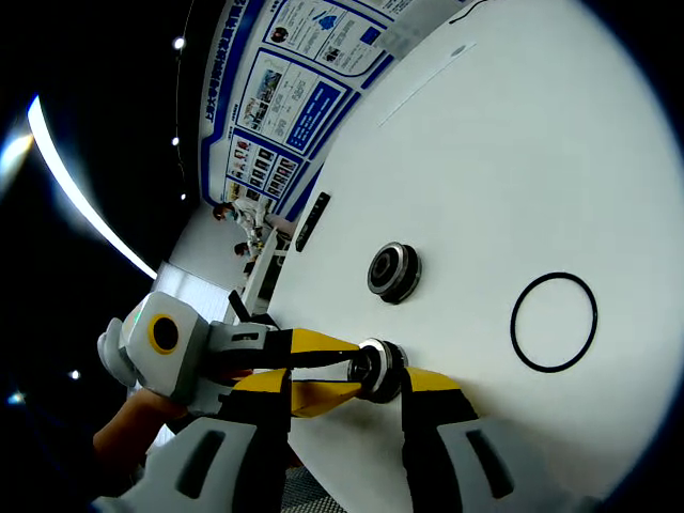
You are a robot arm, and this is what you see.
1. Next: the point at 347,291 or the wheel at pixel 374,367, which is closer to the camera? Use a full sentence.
The point at 347,291 and the wheel at pixel 374,367 differ in depth, and the closer of them is the wheel at pixel 374,367.
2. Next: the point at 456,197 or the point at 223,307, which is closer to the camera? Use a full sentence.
The point at 456,197 and the point at 223,307 differ in depth, and the closer of them is the point at 456,197.
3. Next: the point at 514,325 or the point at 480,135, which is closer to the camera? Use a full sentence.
The point at 514,325 and the point at 480,135 differ in depth, and the closer of them is the point at 514,325.
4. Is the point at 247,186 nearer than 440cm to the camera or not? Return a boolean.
true
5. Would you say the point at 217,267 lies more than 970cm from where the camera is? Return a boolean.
false
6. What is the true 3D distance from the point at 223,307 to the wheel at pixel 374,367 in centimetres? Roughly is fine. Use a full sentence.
The vector from the point at 223,307 to the wheel at pixel 374,367 has a length of 438cm.
